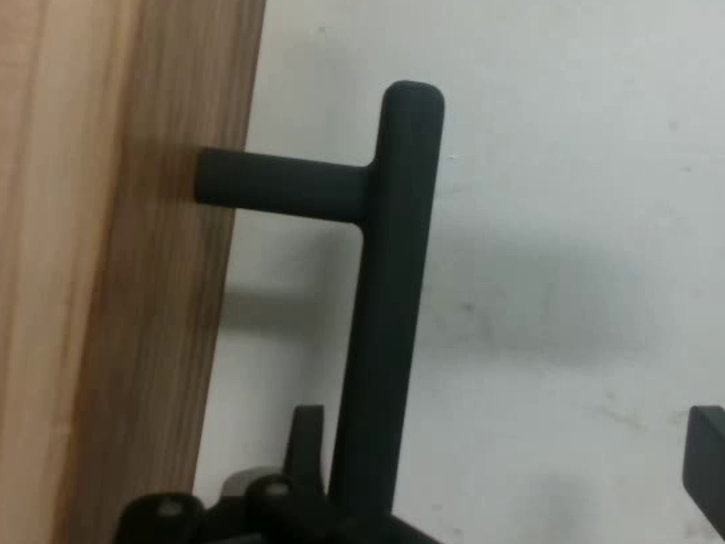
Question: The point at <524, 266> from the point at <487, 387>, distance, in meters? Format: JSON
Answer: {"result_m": 0.041}

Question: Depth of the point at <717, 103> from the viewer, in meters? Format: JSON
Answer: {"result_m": 0.264}

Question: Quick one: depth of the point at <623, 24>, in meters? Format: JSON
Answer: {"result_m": 0.267}

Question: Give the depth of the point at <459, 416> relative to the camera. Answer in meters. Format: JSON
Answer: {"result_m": 0.256}

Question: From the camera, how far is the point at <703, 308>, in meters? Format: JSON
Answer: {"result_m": 0.258}

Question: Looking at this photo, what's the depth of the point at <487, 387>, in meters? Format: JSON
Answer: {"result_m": 0.257}

